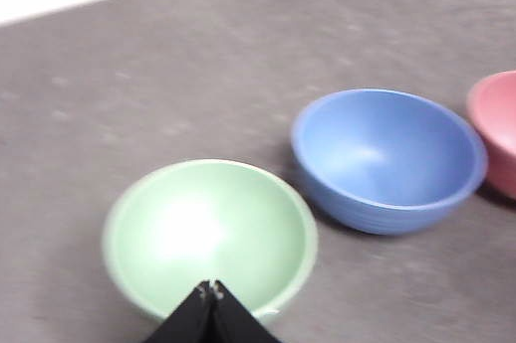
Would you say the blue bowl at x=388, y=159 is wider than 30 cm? no
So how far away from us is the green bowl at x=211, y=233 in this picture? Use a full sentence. The picture puts the green bowl at x=211, y=233 at a depth of 39.6 cm.
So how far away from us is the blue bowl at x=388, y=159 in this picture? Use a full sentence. The picture puts the blue bowl at x=388, y=159 at a depth of 44.1 cm.
